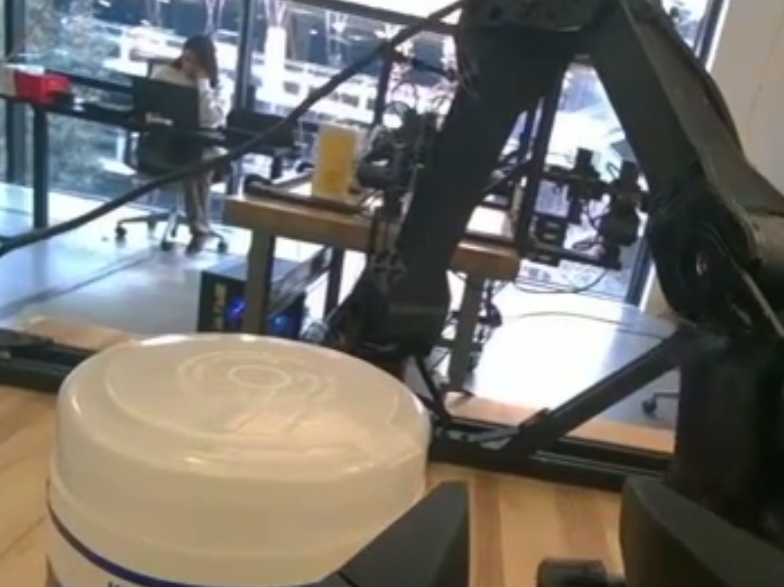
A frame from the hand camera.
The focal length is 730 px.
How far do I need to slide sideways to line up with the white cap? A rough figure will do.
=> 70 mm to the left
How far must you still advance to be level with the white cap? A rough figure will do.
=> ~64 mm
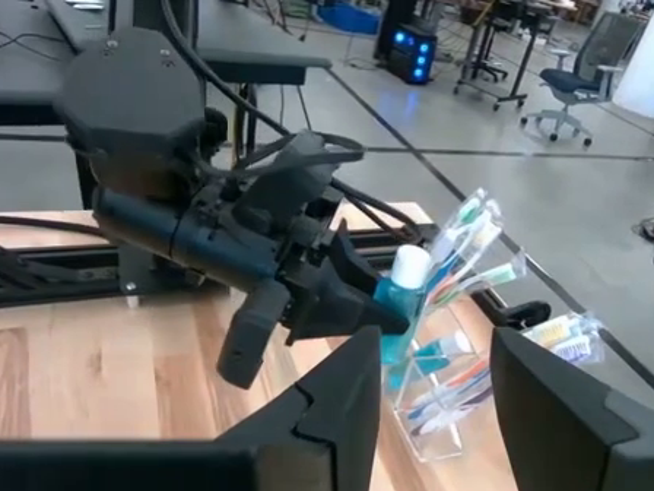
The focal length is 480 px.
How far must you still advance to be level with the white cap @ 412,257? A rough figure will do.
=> ~193 mm
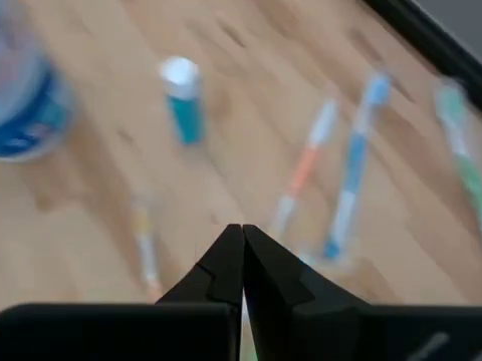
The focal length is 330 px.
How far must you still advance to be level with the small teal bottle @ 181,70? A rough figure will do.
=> ~149 mm
